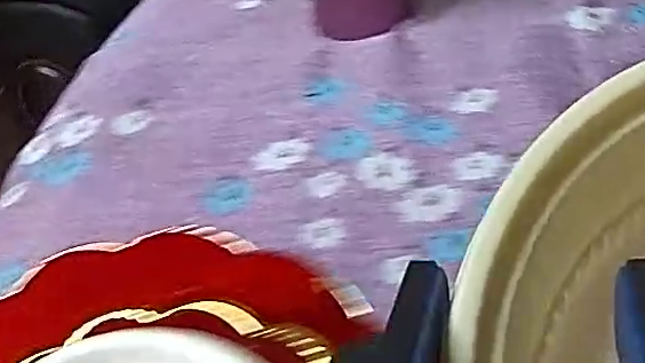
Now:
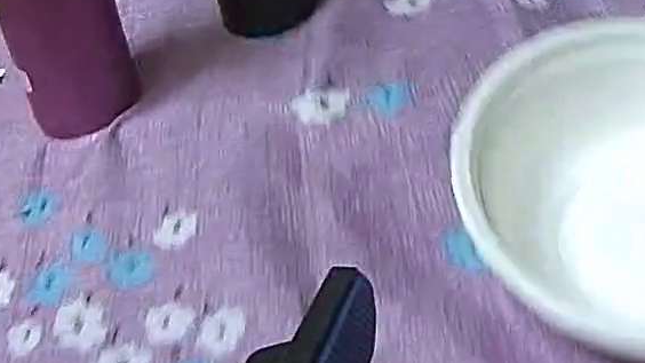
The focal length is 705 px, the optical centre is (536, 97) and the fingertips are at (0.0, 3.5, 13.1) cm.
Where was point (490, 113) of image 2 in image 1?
out of view
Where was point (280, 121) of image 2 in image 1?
[556, 28]
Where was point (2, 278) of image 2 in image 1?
[295, 142]
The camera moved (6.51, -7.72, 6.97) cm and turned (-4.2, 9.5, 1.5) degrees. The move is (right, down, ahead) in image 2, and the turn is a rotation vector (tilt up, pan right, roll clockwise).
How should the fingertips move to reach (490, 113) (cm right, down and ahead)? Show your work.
Same point in image 1: out of view, so can't triangulate
Estimated depth ~ 25.8 cm
Right of the camera = (x - centre x) * depth / focal length = (490 - 536) * 25.8 / 705 = -1.7 cm
Down from the camera = (y - centre y) * depth / focal length = (113 - 97) * 25.8 / 705 = 0.6 cm
Offset = (right, down, depth) - fingertips = (-1.7, 0.6, 25.8) - (0.0, 3.5, 13.1) = (-1.7, -2.9, 12.7) cm
Between the fingers? no
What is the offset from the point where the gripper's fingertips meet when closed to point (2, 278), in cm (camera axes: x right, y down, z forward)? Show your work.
Same point in image 1: (295, 142)
Lens distortion: too large to triangulate
Estimated depth ~ 23.8 cm
Right of the camera ~ -23.6 cm
Down from the camera ~ 8.0 cm
Offset = (right, down, depth) - fingertips = (-23.6, 8.0, 23.8) - (0.0, 3.5, 13.1) = (-23.6, 4.5, 10.7) cm
Between the fingers? no
